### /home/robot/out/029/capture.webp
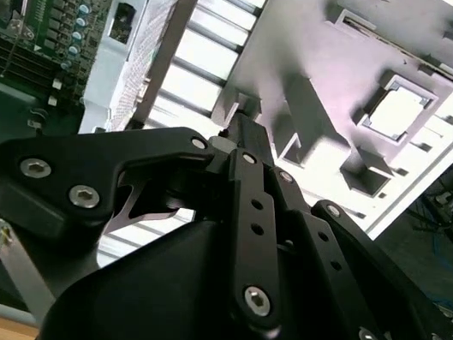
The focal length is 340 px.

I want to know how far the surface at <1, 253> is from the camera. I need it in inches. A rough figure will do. 3
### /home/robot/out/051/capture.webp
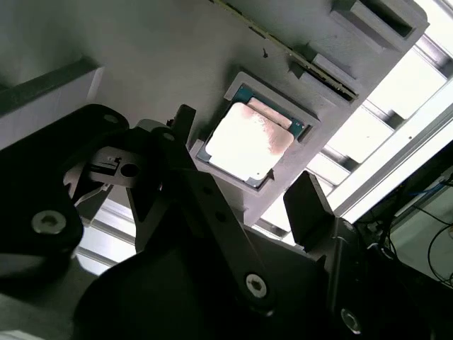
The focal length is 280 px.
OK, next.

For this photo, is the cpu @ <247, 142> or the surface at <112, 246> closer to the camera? cpu @ <247, 142>
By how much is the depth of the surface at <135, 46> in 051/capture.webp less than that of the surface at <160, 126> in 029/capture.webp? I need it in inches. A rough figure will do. 9
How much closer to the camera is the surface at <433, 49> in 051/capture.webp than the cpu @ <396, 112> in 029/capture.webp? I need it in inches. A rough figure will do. 8
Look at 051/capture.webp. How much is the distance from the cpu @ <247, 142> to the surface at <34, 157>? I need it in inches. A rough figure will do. 4
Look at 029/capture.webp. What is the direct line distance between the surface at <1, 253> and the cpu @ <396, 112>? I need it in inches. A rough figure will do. 14
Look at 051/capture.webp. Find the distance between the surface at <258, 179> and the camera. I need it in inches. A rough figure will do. 7
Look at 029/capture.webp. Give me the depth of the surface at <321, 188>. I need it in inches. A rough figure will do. 17
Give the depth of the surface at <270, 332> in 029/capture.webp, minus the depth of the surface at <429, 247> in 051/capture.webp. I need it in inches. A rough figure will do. -45
